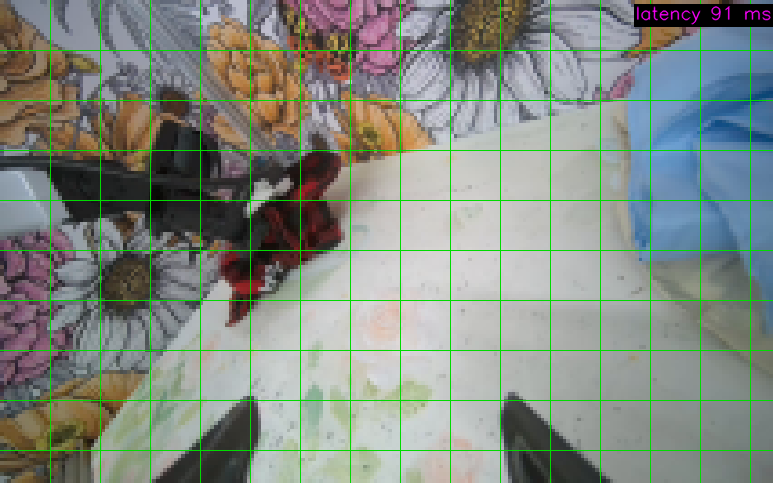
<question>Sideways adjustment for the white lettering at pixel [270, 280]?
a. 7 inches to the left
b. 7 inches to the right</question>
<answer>a. 7 inches to the left</answer>
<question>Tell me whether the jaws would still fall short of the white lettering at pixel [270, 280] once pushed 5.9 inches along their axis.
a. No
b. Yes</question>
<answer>b. Yes</answer>
